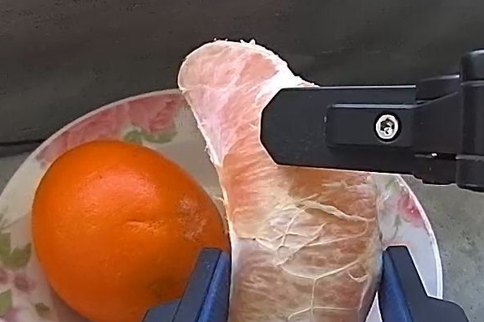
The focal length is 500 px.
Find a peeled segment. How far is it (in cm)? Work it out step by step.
Location: (303, 228)
Edges: (229, 229), (376, 209)
Size in the image = sqrt((376 - 229)^2 + (229 - 209)^2) = 148 px
Real size: about 3.6 cm
Distance = focal length * real size / size in the image = 500 * 3.6 / 148 = 12.2 cm
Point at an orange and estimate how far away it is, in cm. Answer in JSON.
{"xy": [122, 224], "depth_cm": 14.1}
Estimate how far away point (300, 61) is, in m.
0.28
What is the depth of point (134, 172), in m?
0.15
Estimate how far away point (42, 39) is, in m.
0.20
